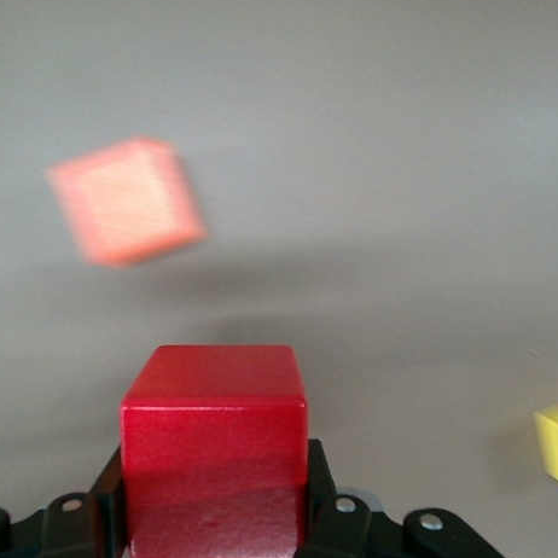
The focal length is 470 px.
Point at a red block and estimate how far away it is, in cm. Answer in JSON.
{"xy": [213, 414], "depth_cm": 12.7}
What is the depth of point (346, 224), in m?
0.29
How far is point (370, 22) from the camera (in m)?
0.28
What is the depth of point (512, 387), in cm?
32.5
